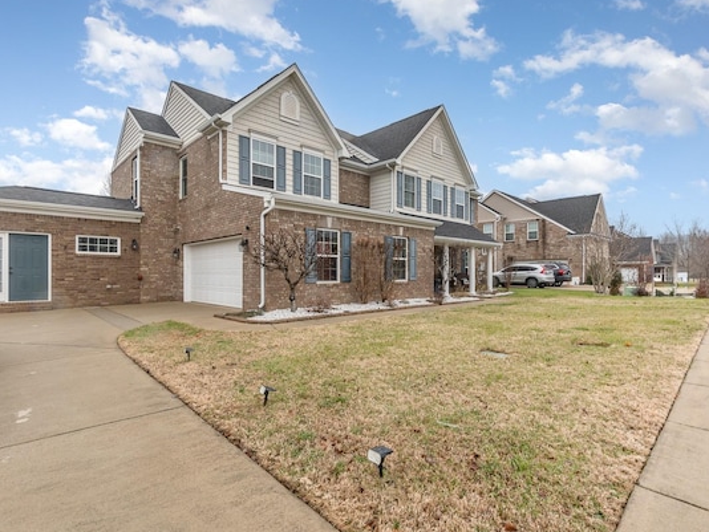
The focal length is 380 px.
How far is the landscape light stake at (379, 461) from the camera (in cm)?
242.6
